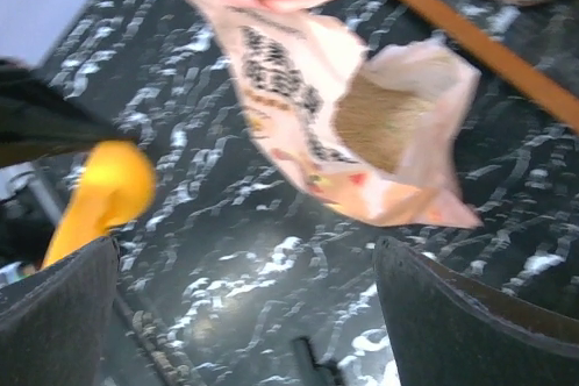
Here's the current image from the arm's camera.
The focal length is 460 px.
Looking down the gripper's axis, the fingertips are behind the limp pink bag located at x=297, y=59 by 19 cm.
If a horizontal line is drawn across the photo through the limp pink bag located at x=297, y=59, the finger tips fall below it.
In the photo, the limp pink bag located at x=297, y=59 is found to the right of the gripper.
